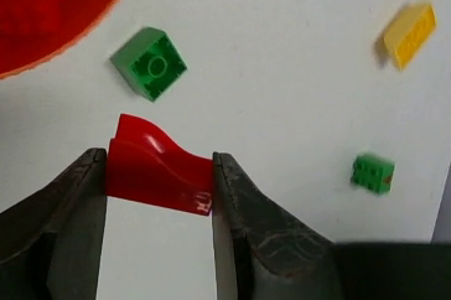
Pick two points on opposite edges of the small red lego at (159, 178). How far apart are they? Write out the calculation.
True span ≈ 2.0 cm
Edges: (154, 204), (168, 136)
Span in pixels = √((168 - 154)² + (204 - 136)²) = 69 px
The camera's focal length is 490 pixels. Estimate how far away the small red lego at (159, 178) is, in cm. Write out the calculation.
Depth = focal length × true span / span in pixels = 490 × 2.0 / 69 = 14.2 cm
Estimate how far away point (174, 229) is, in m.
0.373
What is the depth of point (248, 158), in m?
0.400
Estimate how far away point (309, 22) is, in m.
0.395
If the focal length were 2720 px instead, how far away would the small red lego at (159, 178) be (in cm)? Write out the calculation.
Depth = focal length × true span / span in pixels = 2720 × 2.0 / 69 = 78.8 cm
